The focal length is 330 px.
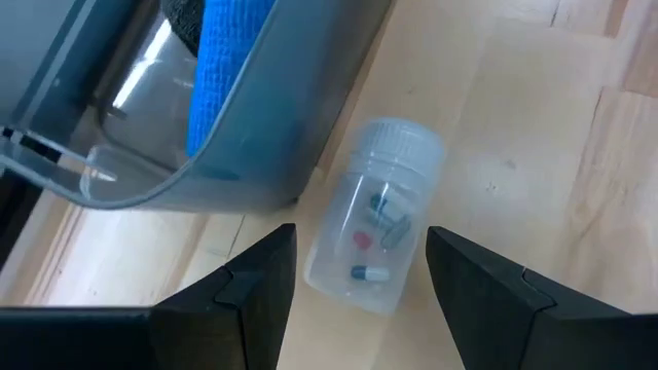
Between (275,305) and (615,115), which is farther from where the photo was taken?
(615,115)

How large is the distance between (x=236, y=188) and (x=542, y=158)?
11.5cm

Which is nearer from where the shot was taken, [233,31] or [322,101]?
[233,31]

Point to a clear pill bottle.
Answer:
[373, 244]

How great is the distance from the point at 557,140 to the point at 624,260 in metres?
0.049

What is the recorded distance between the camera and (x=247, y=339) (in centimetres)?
6.1

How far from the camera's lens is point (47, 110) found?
159 mm

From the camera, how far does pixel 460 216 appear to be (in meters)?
0.131

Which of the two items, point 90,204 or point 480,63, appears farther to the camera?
point 480,63

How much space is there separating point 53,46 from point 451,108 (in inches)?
7.29

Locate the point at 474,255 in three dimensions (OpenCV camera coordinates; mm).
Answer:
(36, 17, 82)

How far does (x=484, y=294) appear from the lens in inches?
2.94

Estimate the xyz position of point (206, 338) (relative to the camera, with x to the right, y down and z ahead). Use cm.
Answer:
(-1.7, 2.0, 4.5)

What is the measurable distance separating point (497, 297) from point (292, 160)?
0.075 meters

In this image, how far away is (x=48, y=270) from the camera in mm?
163

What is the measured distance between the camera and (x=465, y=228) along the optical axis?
0.424 feet

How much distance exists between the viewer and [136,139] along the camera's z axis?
16.6 centimetres

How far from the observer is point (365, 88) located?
14.9 centimetres
